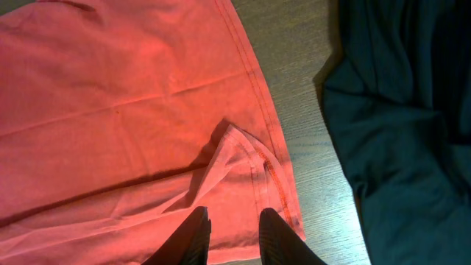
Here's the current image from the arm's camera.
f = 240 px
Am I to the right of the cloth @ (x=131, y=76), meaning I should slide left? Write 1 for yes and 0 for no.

1

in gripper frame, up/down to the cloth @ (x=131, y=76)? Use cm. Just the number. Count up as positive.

1.8

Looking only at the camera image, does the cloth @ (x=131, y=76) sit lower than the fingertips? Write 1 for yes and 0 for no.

0

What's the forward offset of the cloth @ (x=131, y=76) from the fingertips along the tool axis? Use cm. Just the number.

19.0

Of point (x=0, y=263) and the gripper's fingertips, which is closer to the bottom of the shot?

point (x=0, y=263)

